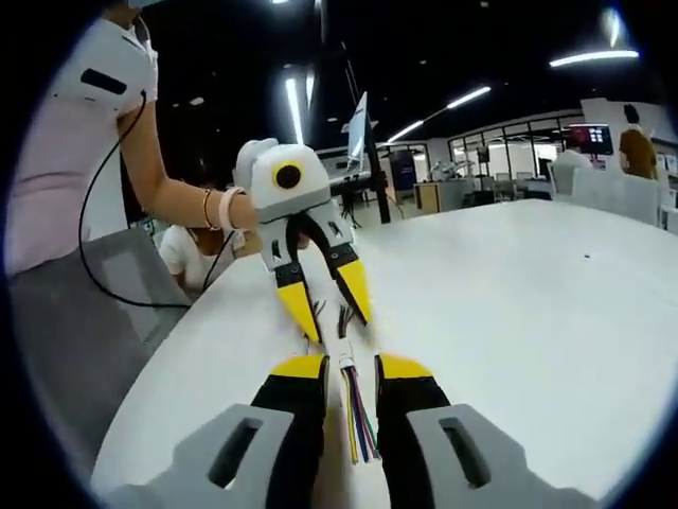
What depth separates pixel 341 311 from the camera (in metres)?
0.22

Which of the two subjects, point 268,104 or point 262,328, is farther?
point 268,104

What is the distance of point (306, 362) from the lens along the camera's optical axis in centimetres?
9.5

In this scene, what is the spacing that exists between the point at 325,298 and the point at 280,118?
4268mm

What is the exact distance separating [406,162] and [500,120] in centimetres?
291.3

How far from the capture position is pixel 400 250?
38.0 cm

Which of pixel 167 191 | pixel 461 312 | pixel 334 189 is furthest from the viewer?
pixel 334 189

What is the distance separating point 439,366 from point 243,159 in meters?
0.24

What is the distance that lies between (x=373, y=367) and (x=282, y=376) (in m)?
0.08

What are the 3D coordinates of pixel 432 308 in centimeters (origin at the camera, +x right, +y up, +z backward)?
(8.1, -4.8, -19.9)

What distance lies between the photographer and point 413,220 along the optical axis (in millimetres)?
620

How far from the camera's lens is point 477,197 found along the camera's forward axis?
4054 mm

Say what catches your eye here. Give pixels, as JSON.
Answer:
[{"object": "white plug", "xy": [345, 363]}]

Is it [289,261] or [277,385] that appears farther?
[289,261]

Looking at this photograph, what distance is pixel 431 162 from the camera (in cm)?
521.0

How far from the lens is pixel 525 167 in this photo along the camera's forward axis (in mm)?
3705

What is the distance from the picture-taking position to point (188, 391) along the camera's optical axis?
127 millimetres

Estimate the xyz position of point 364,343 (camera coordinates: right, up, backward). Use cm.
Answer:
(1.4, -6.9, -17.2)
